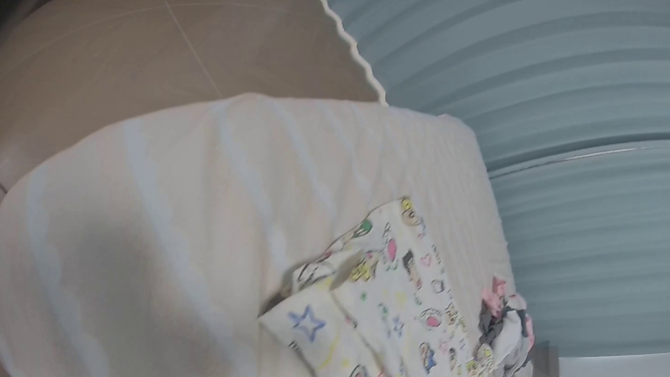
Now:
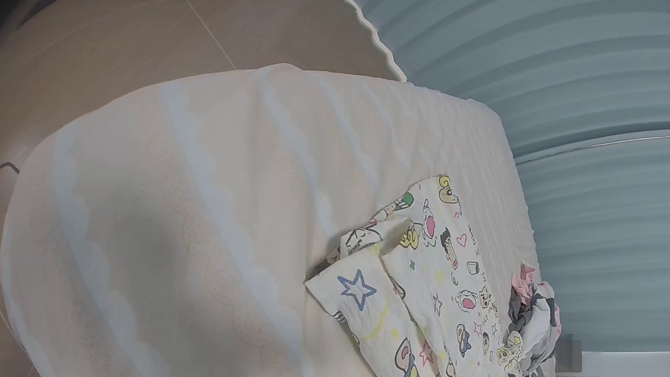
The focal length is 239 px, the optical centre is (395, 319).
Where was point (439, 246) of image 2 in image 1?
[401, 269]
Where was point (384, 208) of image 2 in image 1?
[341, 237]
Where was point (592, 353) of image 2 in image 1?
[569, 358]
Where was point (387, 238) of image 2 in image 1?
[339, 270]
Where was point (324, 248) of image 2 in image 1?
[279, 281]
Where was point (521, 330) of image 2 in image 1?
[491, 342]
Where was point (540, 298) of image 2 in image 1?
[511, 310]
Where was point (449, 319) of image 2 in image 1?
[412, 339]
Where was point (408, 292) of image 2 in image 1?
[360, 322]
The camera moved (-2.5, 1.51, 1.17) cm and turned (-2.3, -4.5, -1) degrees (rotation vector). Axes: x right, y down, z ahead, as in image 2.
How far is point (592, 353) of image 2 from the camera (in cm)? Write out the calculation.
Same point in image 1: (569, 358)
Lens distortion: too large to triangulate
Depth ≈ 173.0 cm
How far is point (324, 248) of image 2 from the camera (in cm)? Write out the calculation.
Same point in image 1: (279, 281)
Lens distortion: too large to triangulate
Depth ≈ 17.3 cm
